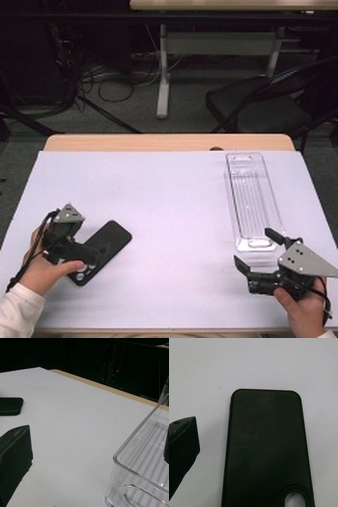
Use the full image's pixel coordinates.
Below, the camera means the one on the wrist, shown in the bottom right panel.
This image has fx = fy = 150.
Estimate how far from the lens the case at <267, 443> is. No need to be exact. 15 cm
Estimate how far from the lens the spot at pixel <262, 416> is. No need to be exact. 16 cm
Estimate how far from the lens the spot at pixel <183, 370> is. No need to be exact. 19 cm
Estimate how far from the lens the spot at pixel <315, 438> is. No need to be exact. 16 cm
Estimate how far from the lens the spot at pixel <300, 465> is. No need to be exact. 14 cm
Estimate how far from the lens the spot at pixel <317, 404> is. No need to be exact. 18 cm
